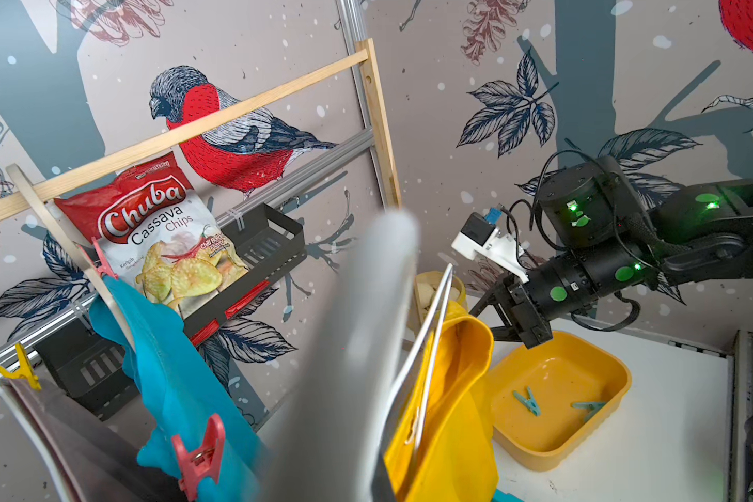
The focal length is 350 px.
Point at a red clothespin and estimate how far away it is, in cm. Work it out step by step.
Pixel: (201, 461)
Edges: (177, 462), (222, 455)
Apparent span = sqrt((222 - 177)^2 + (462 - 455)^2) = 46 px
True span ≈ 2.4 cm
Depth = focal length * true span / apparent span = 350 * 2.4 / 46 = 18.3 cm
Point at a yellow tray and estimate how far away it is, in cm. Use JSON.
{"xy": [566, 369], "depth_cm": 67.2}
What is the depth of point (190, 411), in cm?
21.4
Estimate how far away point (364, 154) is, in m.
0.96
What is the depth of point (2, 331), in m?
0.49
